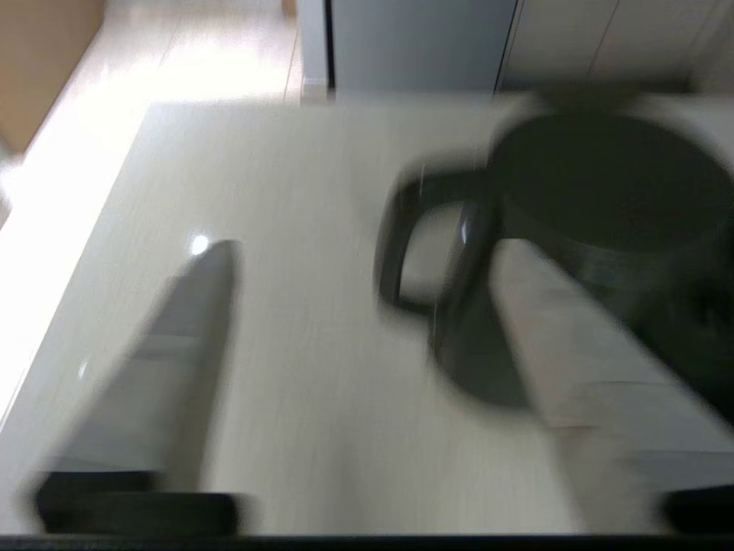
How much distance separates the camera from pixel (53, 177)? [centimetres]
192.8 cm
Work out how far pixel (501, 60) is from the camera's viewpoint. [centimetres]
185.3 cm
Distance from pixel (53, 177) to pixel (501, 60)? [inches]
71.6 in
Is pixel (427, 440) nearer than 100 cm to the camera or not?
yes
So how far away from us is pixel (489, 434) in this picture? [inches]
17.0 in
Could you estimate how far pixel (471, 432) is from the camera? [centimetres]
43.1 cm
